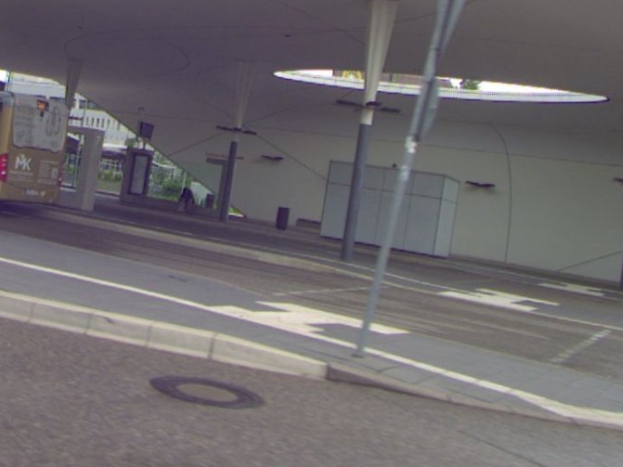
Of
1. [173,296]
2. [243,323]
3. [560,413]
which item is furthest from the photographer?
[173,296]

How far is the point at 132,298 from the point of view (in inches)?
399

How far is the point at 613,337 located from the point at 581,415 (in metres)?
9.53

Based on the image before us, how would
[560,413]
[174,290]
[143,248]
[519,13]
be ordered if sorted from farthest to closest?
1. [519,13]
2. [143,248]
3. [174,290]
4. [560,413]

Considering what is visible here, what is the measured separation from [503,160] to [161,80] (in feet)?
55.9

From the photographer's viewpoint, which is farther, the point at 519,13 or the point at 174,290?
the point at 519,13

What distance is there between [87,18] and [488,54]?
13648 mm

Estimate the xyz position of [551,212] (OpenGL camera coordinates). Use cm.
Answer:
(1075, 109, -4642)

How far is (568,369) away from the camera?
40.3 feet

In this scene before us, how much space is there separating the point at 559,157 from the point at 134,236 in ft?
92.1

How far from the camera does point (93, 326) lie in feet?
26.9

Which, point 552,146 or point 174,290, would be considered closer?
point 174,290

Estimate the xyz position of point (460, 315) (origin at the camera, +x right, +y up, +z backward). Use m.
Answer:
(2.45, -1.33, -17.07)

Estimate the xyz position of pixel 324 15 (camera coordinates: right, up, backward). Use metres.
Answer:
(0.33, 6.15, -27.23)

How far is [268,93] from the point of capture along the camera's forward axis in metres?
46.6

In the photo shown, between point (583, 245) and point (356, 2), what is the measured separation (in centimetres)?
2422

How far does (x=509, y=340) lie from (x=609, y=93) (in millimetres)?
21856

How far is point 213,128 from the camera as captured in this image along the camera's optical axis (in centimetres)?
5315

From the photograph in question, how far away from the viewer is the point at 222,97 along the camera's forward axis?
50.0 meters

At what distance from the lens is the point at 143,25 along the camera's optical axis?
106ft

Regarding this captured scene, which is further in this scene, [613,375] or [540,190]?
[540,190]

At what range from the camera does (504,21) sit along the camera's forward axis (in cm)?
2569

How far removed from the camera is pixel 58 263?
1290 cm
